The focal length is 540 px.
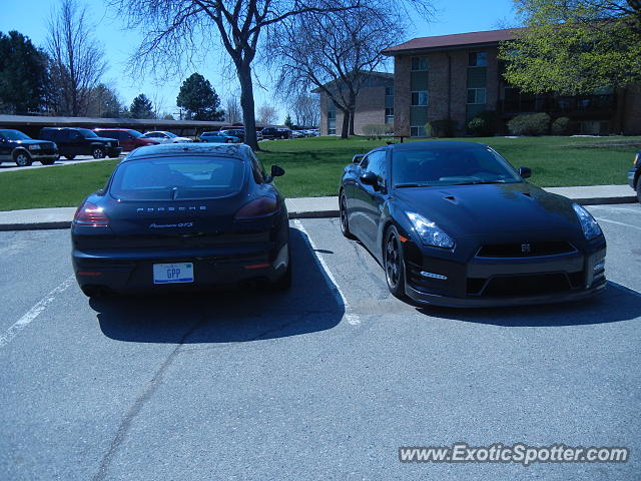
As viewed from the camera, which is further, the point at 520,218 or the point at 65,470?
the point at 520,218

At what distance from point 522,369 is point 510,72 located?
30.0 metres

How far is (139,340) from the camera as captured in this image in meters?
4.37

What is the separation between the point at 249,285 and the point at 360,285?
1.47m

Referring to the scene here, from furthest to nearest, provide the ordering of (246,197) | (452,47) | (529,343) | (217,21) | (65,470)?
(452,47)
(217,21)
(246,197)
(529,343)
(65,470)

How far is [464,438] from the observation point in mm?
2836

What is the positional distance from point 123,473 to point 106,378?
118 cm

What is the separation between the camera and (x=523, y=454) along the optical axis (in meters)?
2.70

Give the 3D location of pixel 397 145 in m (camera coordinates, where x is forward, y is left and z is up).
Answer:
(6.58, -0.93, 1.15)

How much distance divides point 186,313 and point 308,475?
273 centimetres

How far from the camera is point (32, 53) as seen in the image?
71.6 meters

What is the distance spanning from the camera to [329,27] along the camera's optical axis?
2475 centimetres

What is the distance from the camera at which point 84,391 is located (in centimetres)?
348

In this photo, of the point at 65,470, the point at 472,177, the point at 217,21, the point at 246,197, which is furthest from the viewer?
the point at 217,21

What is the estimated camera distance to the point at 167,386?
3.53m

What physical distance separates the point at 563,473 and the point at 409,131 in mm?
50320

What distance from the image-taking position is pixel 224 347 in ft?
13.7

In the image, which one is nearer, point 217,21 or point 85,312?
point 85,312

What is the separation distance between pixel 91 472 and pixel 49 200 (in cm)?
1092

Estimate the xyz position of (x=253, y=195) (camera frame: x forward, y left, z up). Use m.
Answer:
(4.93, 0.61, 0.41)

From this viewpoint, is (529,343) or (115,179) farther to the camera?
(115,179)

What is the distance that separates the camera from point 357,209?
7070mm

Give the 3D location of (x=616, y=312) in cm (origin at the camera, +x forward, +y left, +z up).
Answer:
(464, -254, -62)
